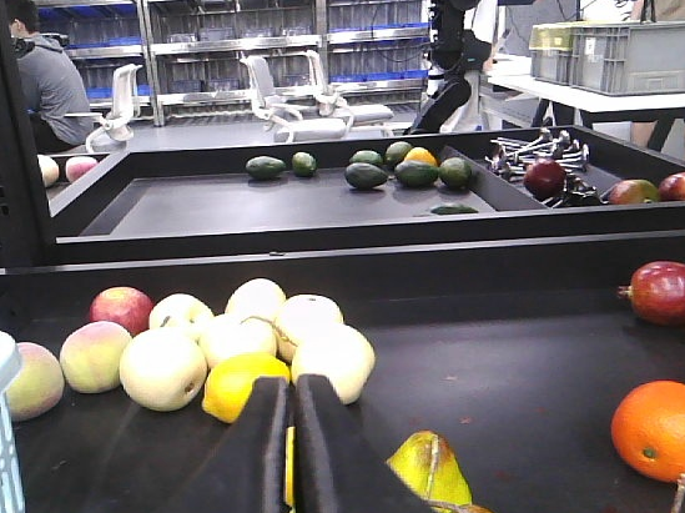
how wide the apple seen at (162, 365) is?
8.1 cm
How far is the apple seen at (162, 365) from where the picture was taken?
60.4 cm
